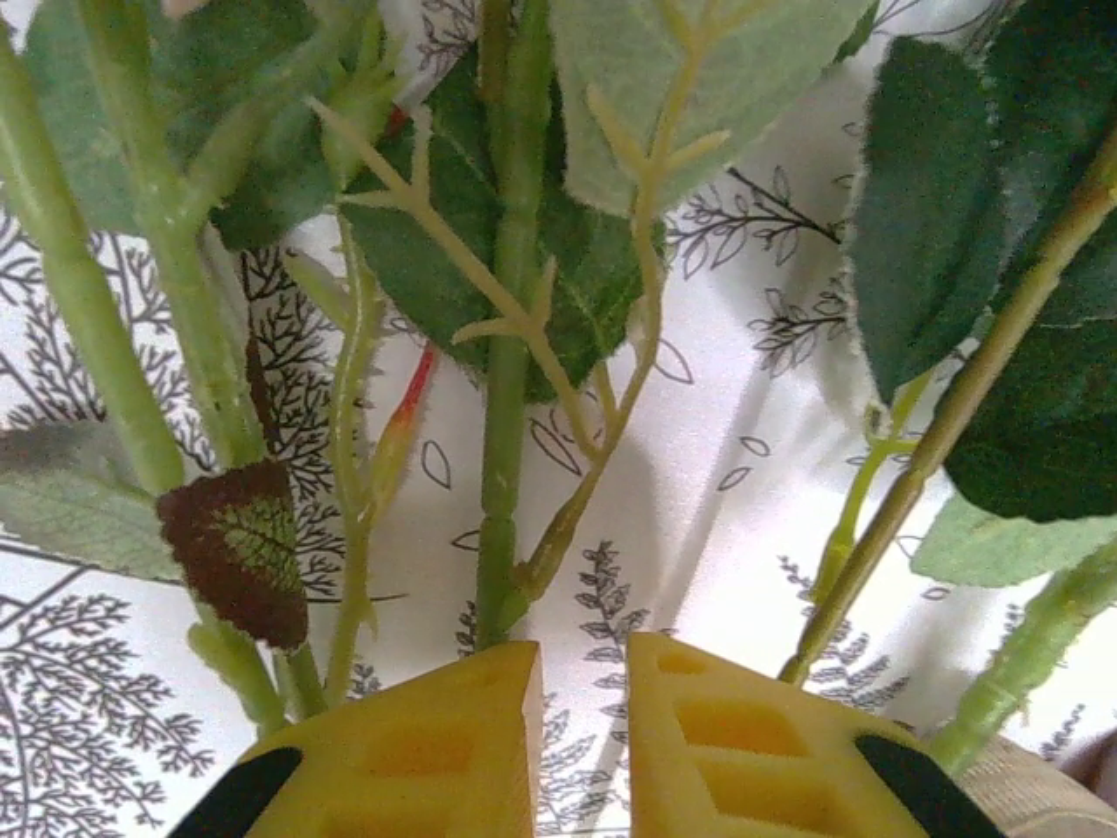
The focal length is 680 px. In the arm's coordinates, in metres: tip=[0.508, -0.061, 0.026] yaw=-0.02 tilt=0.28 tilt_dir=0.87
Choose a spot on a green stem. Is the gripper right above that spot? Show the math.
Green stem: pixel (1075, 594)
Going straight down, the gripper lands at: (569, 645)
Gap right in the picture ≈ 0.067 m
Gap up in the picture ≈ 0.009 m
Picture right, in the arm's axes = (cos(yaw), sin(yaw)) = (cos(-0.02), sin(-0.02)) = (1.000, -0.020)
Picture up, in the arm's axes = (-sin(yaw), cos(yaw)) = (0.020, 1.000)
Move = gap right * picture right + gap up * picture up = 0.067 * (1.000, -0.020) + 0.009 * (0.020, 1.000) = (0.067, 0.008) m
Goal = tip + move = (0.508, -0.061) + (0.067, 0.008) = (0.575, -0.053) m
Length of the move = sqrt(0.067^2 + 0.008^2) = 0.067 m
Lined up (within 0.02 m)? 0.067 >= 0.02, so no
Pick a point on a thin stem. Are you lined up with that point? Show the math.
Thin stem: pixel (843, 536)
Going straight down, the gripper lands at: (569, 645)
Gap right in the picture ≈ 0.041 m
Gap up in the picture ≈ 0.014 m
Picture right, in the arm's axes = (cos(yaw), sin(yaw)) = (cos(-0.02), sin(-0.02)) = (1.000, -0.020)
Picture up, in the arm's axes = (-sin(yaw), cos(yaw)) = (0.020, 1.000)
Move = gap right * picture right + gap up * picture up = 0.041 * (1.000, -0.020) + 0.014 * (0.020, 1.000) = (0.041, 0.013) m
Goal = tip + move = (0.508, -0.061) + (0.041, 0.013) = (0.549, -0.048) m
Length of the move = sqrt(0.041^2 + 0.013^2) = 0.043 m
Lined up (within 0.02 m)? 0.043 >= 0.02, so no
